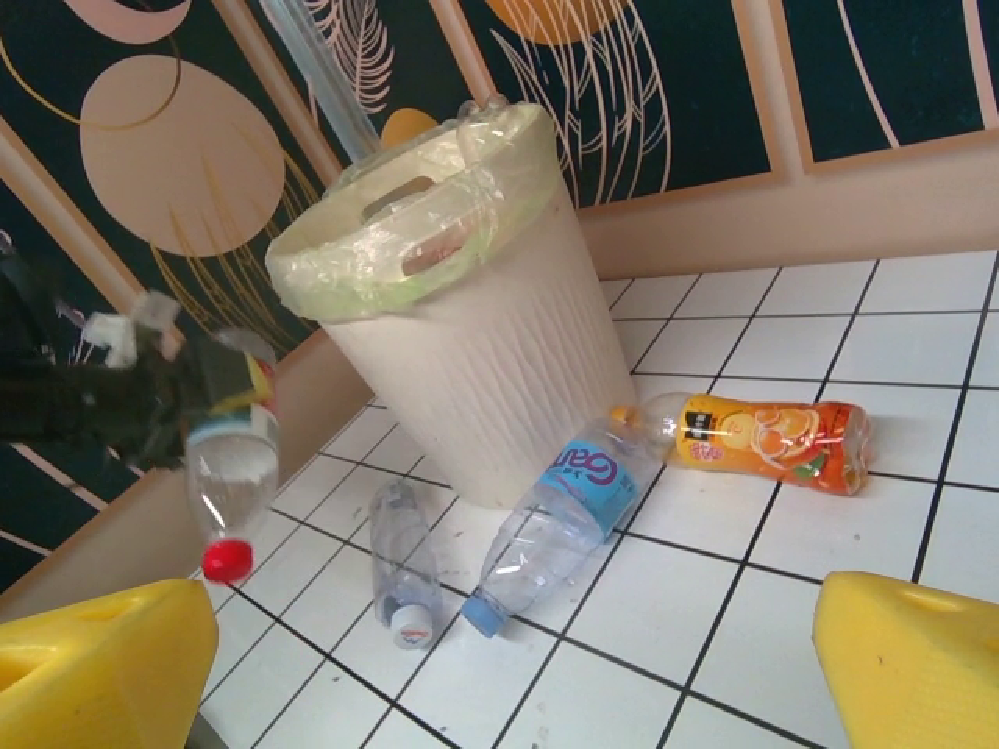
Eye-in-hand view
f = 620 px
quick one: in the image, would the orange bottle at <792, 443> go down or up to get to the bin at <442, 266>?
Up.
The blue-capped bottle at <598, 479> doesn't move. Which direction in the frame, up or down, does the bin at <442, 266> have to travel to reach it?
Down.
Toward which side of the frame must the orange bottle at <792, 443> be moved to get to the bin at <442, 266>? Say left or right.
Left.
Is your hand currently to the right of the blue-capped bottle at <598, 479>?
No.
